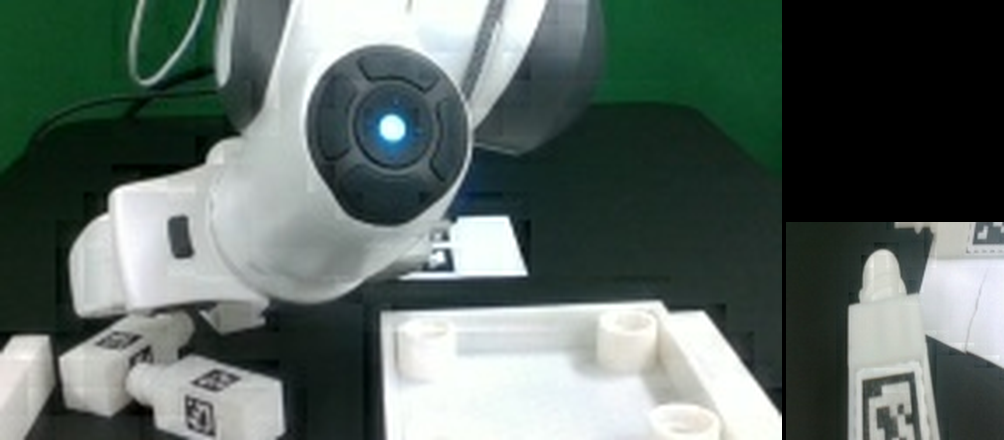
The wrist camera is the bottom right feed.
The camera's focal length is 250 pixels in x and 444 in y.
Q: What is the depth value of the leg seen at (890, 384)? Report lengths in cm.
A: About 8.9 cm
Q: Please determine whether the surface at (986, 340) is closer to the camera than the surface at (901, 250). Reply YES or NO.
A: YES
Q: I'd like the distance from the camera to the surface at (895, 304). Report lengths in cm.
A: About 10.4 cm
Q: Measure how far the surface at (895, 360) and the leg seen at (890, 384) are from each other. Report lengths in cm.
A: About 0.6 cm
